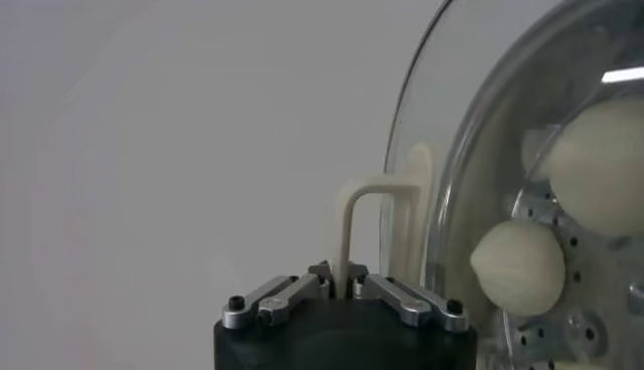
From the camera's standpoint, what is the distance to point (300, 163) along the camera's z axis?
0.498 m

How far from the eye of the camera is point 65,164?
479 mm

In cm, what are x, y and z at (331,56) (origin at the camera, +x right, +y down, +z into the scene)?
(1.1, -18.6, 47.5)

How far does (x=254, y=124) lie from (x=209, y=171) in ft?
0.317

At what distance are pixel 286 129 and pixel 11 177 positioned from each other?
1.331ft

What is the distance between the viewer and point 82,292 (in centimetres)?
51.5

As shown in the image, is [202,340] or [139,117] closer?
[139,117]

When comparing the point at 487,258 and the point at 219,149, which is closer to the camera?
the point at 487,258

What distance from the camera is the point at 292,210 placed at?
1.673 ft

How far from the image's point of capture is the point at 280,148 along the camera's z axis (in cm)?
49.2

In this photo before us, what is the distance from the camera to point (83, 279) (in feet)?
1.678

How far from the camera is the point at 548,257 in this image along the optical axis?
0.234 meters

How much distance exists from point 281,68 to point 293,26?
0.060 m

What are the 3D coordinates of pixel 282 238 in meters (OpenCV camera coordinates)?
(-0.065, 0.082, 0.518)

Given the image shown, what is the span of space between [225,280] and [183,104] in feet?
0.904

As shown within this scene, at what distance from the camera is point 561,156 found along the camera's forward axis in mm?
201

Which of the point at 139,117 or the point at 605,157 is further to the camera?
the point at 139,117
